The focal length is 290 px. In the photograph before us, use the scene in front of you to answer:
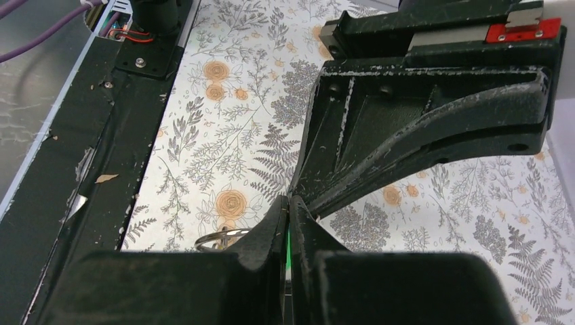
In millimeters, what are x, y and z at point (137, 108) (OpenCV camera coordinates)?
(-210, -79, 401)

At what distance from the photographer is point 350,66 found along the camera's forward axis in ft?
0.491

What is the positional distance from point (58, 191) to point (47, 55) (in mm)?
205

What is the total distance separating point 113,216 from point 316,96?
0.303 m

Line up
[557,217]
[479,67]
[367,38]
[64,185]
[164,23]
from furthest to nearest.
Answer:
1. [557,217]
2. [164,23]
3. [64,185]
4. [367,38]
5. [479,67]

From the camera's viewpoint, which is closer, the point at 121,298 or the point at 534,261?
the point at 121,298

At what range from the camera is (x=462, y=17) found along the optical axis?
0.113 m

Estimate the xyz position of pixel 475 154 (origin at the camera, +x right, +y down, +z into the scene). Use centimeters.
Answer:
(8.9, -0.5, 13.9)

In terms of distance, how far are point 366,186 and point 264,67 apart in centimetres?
38.4

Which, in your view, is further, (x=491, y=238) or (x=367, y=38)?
(x=491, y=238)

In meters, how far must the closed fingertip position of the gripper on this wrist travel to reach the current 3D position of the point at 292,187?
0.014

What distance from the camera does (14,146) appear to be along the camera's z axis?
34.4 centimetres

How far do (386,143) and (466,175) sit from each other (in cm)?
44.3

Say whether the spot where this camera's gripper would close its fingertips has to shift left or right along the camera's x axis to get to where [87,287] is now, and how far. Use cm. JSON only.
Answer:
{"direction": "left", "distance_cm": 2.1}

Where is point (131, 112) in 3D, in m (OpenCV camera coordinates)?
(-0.216, -0.072, 0.397)

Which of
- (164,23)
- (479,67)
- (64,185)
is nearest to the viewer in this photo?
(479,67)

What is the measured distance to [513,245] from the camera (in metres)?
0.460

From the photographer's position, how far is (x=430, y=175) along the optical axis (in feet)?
1.559

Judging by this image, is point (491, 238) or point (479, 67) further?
point (491, 238)

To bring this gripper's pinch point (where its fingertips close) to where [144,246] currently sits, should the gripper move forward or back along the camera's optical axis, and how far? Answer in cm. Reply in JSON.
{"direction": "forward", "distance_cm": 18.9}

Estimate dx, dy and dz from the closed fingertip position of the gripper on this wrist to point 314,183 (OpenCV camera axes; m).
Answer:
(0.014, -0.009, 0.004)

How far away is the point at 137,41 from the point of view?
0.432m

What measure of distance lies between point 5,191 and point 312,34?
1.640 ft

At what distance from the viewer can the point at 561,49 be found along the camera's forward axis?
0.099 m

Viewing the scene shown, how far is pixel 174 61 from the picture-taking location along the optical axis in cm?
44.4

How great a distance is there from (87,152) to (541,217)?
0.704m

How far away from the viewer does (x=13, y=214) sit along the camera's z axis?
0.317 metres
